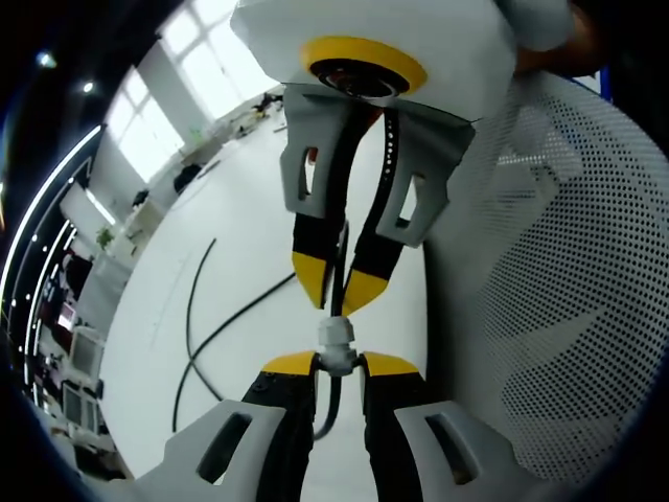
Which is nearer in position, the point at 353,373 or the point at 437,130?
the point at 437,130

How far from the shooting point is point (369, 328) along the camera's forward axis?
236mm

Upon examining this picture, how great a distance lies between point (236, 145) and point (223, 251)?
0.974 meters

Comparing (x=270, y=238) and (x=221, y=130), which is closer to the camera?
(x=270, y=238)

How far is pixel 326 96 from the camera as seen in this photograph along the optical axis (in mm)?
74

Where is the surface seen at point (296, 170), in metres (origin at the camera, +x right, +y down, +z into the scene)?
(-0.019, -0.038, 0.097)

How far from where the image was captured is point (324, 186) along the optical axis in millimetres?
97

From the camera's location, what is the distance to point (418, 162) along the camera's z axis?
0.257ft

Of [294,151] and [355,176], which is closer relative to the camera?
[294,151]

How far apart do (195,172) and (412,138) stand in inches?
63.99

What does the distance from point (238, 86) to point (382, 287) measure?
2.549 meters

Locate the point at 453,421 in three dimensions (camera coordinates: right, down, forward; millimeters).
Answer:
(33, 49, 43)

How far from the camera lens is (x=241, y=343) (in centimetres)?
28.2

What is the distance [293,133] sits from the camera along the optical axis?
8.8 centimetres

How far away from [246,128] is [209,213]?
866mm

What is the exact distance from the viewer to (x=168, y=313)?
39.8 cm

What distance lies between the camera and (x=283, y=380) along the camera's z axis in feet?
0.250

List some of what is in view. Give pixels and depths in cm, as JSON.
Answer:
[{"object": "gland", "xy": [337, 342], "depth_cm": 11.2}]
